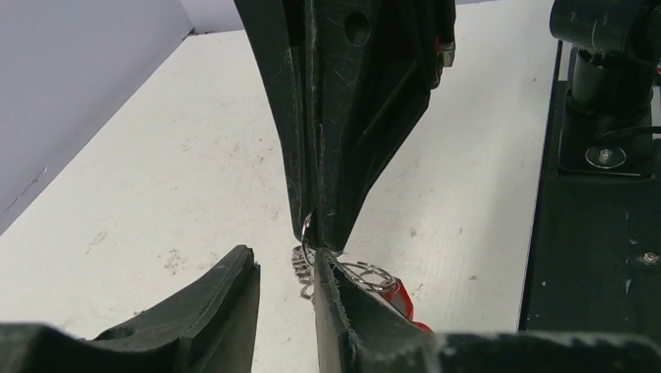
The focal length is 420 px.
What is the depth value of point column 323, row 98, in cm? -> 14.2 centimetres
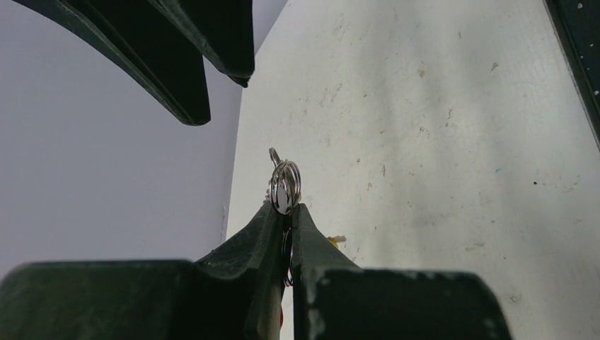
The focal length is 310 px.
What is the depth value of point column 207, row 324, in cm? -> 4.3 centimetres
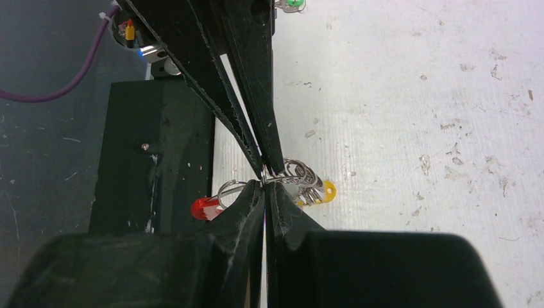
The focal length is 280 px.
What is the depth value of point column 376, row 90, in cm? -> 31.5 centimetres
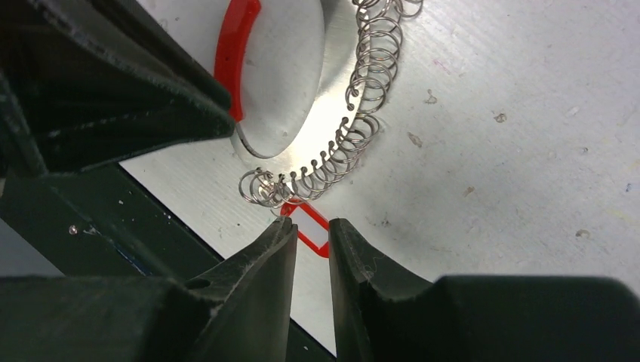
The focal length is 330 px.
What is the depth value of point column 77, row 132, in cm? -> 12.1 centimetres
